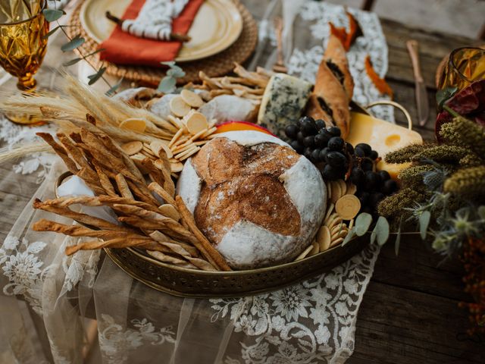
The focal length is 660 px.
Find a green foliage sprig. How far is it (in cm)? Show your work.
Pixel: (76, 45)
Edge pixels: (44, 9), (112, 93)
Size in the image = √((112 - 44)² + (93 - 9)²) = 108 px
Actual size ≈ 18.1 cm
Distance from the camera = focal length · actual size / size in the image = 660 · 18.1 / 108 = 110.6 cm
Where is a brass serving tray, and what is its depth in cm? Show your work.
Pixel: (225, 279)
Edge pixels: (107, 254), (361, 249)
Size in the image = √((361 - 107)² + (254 - 249)²) = 254 px
Actual size ≈ 37.3 cm
Distance from the camera = focal length · actual size / size in the image = 660 · 37.3 / 254 = 96.9 cm
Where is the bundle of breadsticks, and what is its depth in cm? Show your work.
Pixel: (126, 203)
Edge pixels: (39, 135), (228, 270)
Size in the image = √((228 - 39)² + (270 - 135)²) = 232 px
Actual size ≈ 34.0 cm
Distance from the camera = focal length · actual size / size in the image = 660 · 34.0 / 232 = 96.7 cm
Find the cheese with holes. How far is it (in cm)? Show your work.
Pixel: (382, 138)
Edge pixels: (350, 120), (409, 164)
Size in the image = √((409 - 350)² + (164 - 120)²) = 74 px
Actual size ≈ 12.8 cm
Distance from the camera = focal length · actual size / size in the image = 660 · 12.8 / 74 = 114.2 cm
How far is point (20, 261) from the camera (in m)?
1.00
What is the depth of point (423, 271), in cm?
107.5
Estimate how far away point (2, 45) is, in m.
1.07
